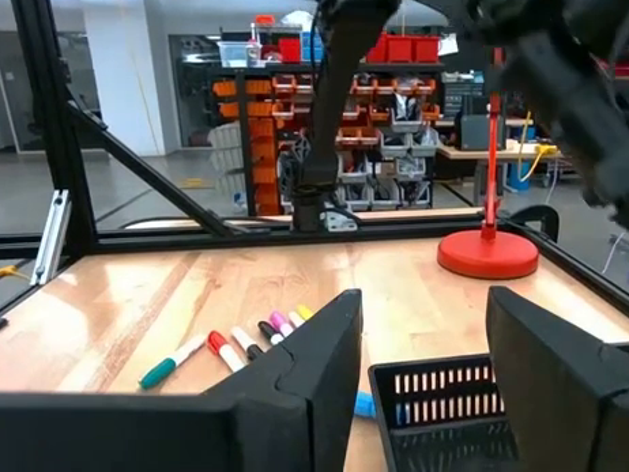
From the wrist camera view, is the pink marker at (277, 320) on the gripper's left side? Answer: Yes.
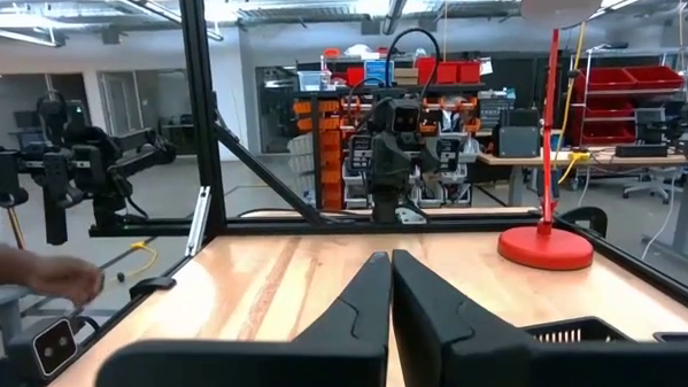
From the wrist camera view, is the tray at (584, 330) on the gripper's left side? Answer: No.
